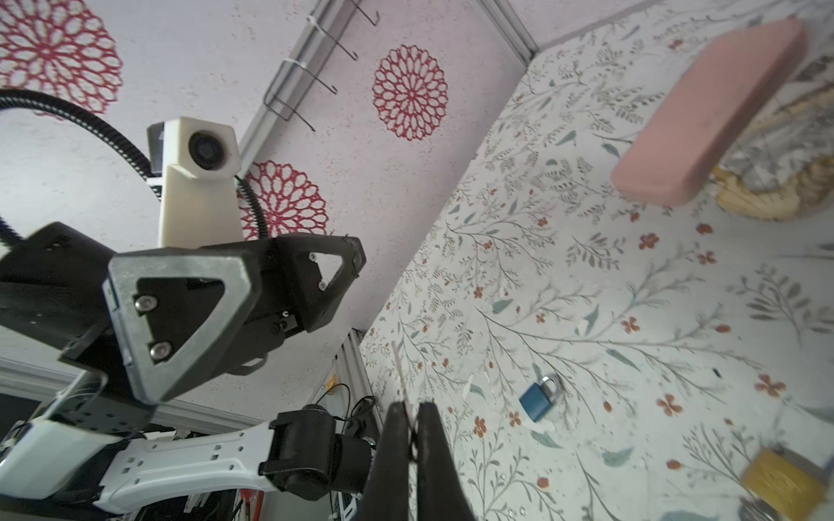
Would the blue padlock remain out ahead of the end effector after it moves 7 cm forward? True or false?
True
Horizontal alignment with the blue padlock requires moving which way, left or right?
right
